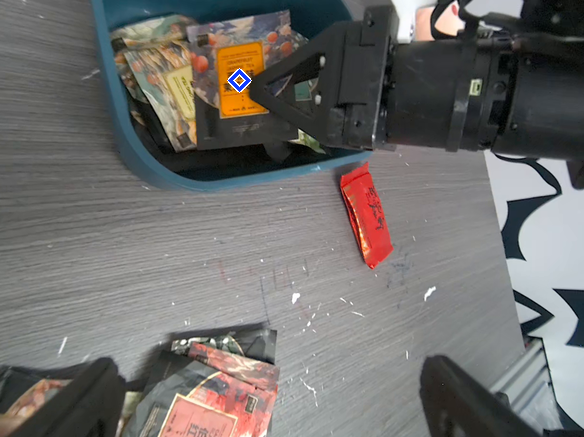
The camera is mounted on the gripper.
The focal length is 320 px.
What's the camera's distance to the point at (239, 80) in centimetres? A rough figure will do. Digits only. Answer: 23
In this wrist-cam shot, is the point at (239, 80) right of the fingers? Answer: No
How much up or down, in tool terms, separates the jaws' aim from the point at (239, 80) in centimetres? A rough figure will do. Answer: up: 5
